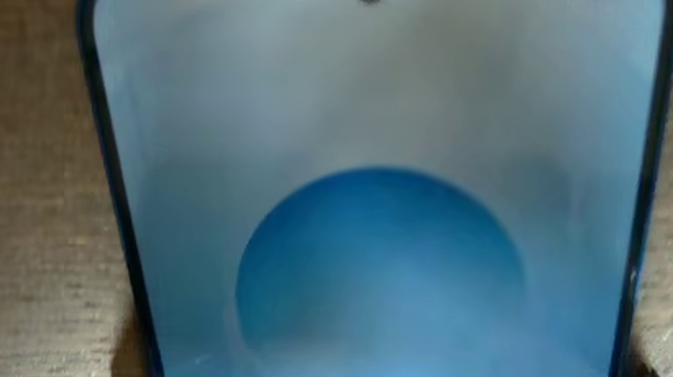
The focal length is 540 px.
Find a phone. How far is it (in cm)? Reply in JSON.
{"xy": [381, 104], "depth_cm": 7.3}
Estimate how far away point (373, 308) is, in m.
0.084
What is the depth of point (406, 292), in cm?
8.3
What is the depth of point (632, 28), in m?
0.070
